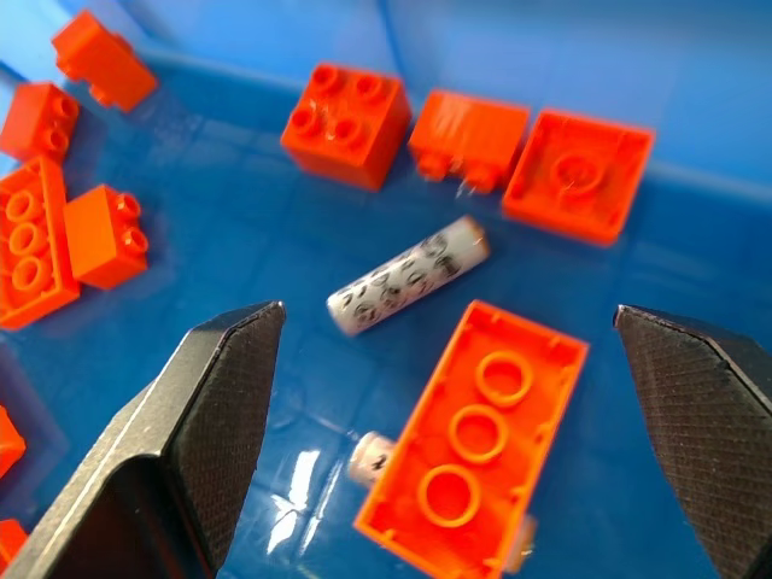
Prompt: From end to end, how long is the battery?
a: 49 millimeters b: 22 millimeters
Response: a: 49 millimeters

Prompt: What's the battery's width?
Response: 14 millimeters

